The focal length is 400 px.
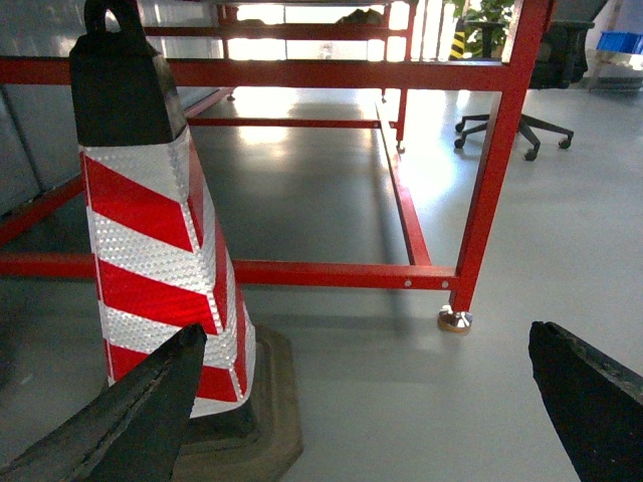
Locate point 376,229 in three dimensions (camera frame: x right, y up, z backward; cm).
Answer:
(15.7, 6.4, -133.8)

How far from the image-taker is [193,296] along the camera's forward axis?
531 millimetres

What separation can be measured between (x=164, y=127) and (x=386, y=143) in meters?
1.323

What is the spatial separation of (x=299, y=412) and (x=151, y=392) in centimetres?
72.3

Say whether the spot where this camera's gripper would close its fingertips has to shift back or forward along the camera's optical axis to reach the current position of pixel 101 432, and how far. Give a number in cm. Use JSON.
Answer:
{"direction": "back", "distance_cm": 3.8}

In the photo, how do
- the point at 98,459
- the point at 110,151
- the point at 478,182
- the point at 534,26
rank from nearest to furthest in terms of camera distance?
the point at 98,459 < the point at 110,151 < the point at 534,26 < the point at 478,182

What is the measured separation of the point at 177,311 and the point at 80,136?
0.240 metres

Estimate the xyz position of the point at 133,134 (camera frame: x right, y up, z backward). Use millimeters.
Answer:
(-217, 127, -443)

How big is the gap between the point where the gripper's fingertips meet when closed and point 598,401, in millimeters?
50

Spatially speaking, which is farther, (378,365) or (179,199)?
(378,365)

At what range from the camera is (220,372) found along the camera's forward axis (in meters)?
0.589

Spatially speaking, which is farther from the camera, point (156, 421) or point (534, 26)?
point (534, 26)

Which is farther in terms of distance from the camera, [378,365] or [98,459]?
[378,365]

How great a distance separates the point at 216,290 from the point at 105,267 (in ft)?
0.456

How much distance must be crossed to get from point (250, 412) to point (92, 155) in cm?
44.2

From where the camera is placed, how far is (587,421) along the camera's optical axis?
0.081m

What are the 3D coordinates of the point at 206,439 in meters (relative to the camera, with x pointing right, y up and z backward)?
(-0.193, -0.302, -0.631)

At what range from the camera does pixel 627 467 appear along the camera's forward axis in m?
0.073

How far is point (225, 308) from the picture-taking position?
1.916ft

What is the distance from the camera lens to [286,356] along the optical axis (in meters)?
0.806

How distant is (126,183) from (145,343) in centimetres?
22.5

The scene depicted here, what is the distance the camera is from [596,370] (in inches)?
3.19

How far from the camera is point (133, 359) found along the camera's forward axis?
556 millimetres

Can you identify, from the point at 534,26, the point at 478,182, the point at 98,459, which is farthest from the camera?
the point at 478,182

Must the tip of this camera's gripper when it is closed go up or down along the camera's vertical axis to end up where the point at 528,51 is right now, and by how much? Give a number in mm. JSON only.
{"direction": "up", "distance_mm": 328}

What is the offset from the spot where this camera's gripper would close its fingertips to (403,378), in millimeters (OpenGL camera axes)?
(141, -239, -709)

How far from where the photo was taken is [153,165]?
1.504 feet
